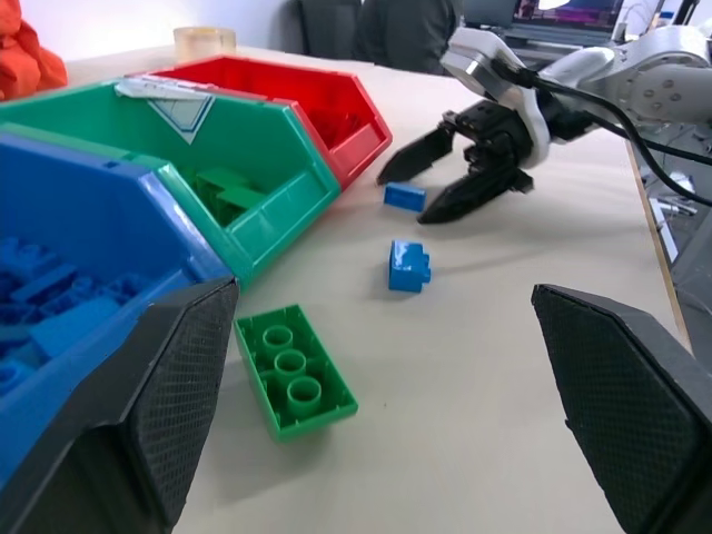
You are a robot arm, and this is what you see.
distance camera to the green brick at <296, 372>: 0.165 meters
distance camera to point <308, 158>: 0.278 meters
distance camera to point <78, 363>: 0.135 meters
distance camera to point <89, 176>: 0.191 meters
